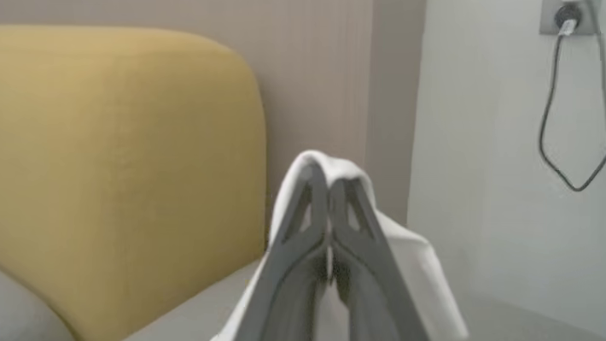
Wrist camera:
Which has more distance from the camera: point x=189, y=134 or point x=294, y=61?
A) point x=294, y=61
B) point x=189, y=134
A
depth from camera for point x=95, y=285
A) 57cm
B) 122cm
A
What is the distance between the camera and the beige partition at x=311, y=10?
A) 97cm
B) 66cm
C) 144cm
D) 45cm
B
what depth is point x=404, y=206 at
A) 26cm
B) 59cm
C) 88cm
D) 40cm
C
